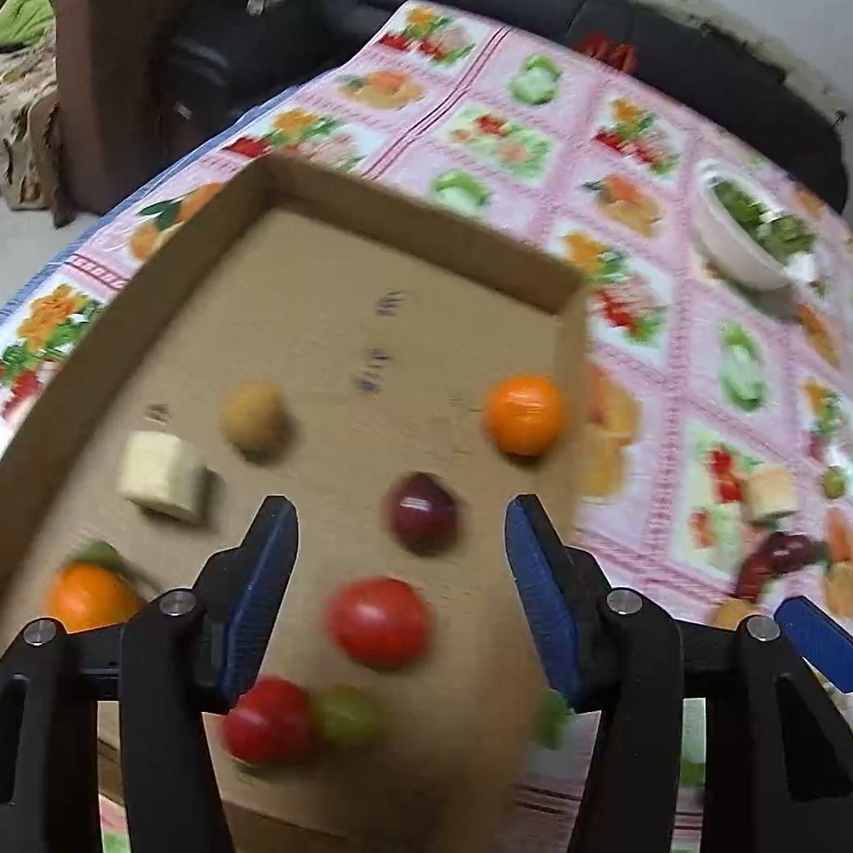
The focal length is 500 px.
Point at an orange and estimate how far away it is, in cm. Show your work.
Position in the image: (525, 408)
Edges: (484, 416), (564, 416)
Apparent span = 564 - 484 = 80 px
True span ≈ 3.5 cm
Distance from the camera = focal length · true span / apparent span = 500 · 3.5 / 80 = 21.9 cm
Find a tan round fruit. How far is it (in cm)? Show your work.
Position in the image: (253, 412)
Edges: (221, 424), (286, 414)
Apparent span = √((286 - 221)² + (424 - 414)²) = 66 px
True span ≈ 2.7 cm
Distance from the camera = focal length · true span / apparent span = 500 · 2.7 / 66 = 20.5 cm
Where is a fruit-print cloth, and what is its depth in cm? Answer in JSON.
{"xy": [466, 111], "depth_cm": 41.0}
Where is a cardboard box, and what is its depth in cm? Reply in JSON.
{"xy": [386, 311], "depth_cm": 25.8}
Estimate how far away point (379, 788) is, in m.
0.13
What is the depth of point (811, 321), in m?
0.37
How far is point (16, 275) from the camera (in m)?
1.13
